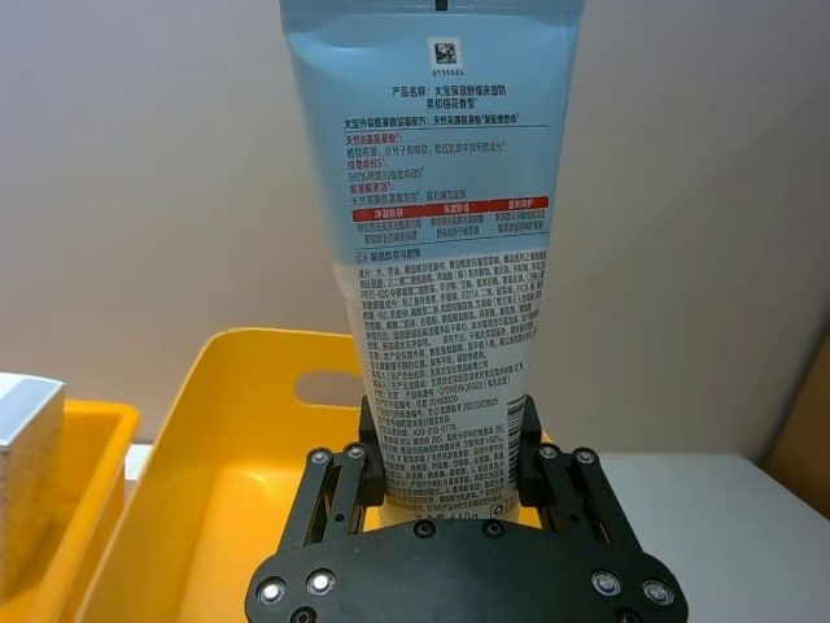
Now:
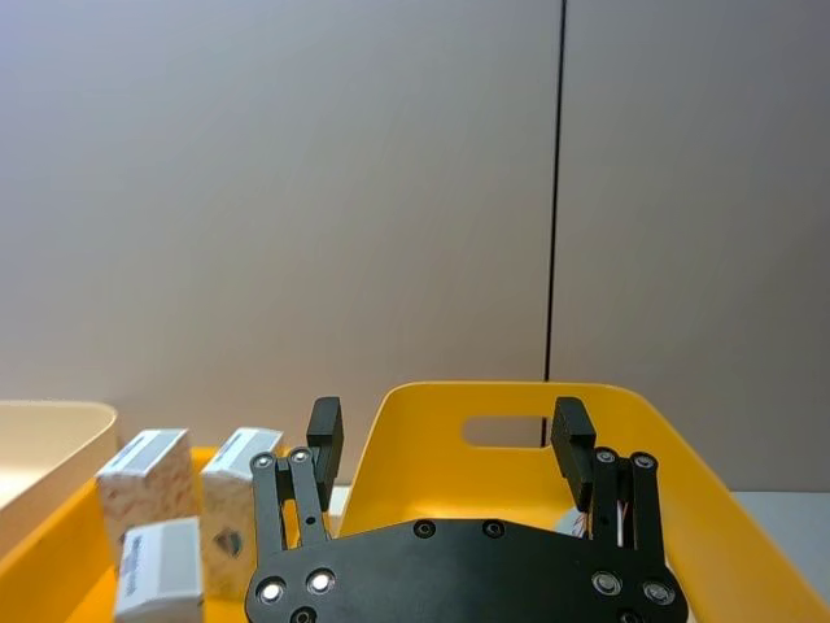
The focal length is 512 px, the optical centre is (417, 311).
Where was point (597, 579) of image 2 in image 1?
on the gripper
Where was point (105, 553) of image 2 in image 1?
out of view
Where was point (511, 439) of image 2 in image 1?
[348, 397]
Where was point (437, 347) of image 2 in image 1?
[277, 289]
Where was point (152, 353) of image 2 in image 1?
out of view
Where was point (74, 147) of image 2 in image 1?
out of view
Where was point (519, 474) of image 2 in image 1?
[354, 435]
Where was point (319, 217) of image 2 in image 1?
[139, 106]
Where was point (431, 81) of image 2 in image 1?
out of view
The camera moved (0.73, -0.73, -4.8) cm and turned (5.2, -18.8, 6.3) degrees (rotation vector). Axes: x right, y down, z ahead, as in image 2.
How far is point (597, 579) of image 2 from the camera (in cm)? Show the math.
Same point in image 1: it moves with the camera, so can't triangulate
Depth by eye: about 10.9 cm
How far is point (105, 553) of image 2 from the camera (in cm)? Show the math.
Same point in image 1: out of view, so can't triangulate
Depth by eye: about 37.4 cm
